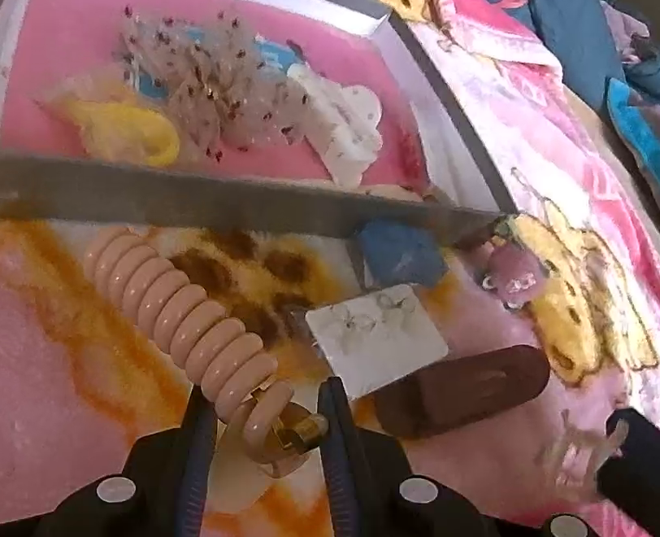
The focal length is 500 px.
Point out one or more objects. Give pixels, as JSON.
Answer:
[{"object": "peach spiral hair tie", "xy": [183, 312]}]

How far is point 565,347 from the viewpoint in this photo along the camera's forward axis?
1.016 feet

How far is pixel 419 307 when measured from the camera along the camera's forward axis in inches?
9.04

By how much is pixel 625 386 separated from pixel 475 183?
0.617 ft

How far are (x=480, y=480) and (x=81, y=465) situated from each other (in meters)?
0.175

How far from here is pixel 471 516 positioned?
0.073 m

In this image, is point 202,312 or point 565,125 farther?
point 565,125

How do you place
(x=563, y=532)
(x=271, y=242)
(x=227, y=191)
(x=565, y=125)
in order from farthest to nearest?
(x=565, y=125) > (x=271, y=242) > (x=227, y=191) > (x=563, y=532)

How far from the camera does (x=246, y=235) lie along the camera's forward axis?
22.2 centimetres

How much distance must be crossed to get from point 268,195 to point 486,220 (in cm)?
14.2

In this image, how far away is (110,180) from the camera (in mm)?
166

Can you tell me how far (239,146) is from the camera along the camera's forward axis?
23.8cm

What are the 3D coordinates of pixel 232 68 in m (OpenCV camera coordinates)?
(-0.048, -0.103, 0.239)

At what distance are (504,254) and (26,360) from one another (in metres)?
0.254

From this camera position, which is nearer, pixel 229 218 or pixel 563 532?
pixel 563 532

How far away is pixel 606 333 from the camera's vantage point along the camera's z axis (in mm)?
341

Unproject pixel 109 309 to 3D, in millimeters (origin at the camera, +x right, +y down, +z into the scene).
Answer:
(-78, 15, 166)

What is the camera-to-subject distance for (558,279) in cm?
35.0
